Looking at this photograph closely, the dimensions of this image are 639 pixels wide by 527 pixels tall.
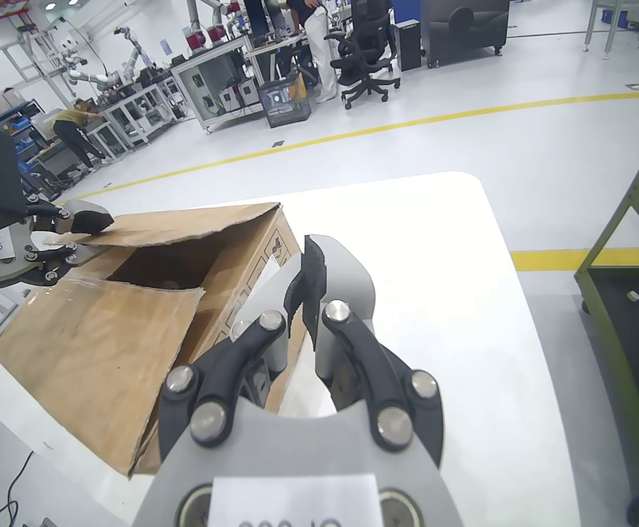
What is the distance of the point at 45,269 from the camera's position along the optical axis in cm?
20.9

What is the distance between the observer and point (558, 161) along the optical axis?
4.115ft

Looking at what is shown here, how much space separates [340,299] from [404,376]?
3.2 cm

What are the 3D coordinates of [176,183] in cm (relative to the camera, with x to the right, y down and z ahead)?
(-151.9, -84.4, 249.5)

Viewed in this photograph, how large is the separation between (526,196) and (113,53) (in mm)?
6995

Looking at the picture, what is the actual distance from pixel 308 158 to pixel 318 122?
72.4 cm

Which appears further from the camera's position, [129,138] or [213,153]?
[129,138]

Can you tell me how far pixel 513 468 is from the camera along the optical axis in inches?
7.91

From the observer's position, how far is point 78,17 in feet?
12.296

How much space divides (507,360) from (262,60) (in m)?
3.352

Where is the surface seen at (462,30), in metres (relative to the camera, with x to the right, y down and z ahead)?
(1.514, -2.440, 2.365)

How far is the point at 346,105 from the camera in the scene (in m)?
2.425

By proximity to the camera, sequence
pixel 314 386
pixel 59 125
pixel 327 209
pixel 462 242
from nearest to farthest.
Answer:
1. pixel 314 386
2. pixel 462 242
3. pixel 327 209
4. pixel 59 125

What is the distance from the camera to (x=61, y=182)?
148.91 inches

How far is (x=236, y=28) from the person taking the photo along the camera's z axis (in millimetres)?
2775

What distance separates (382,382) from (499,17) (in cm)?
379.4

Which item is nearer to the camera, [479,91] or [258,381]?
[258,381]

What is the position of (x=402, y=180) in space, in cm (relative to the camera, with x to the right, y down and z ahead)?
(16.3, -16.6, 49.2)

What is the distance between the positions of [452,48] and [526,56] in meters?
0.741

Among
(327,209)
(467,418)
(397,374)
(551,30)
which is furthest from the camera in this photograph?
(551,30)

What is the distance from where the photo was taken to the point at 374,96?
252.1 centimetres

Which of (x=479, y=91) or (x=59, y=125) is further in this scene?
(x=59, y=125)

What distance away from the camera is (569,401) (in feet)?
2.074
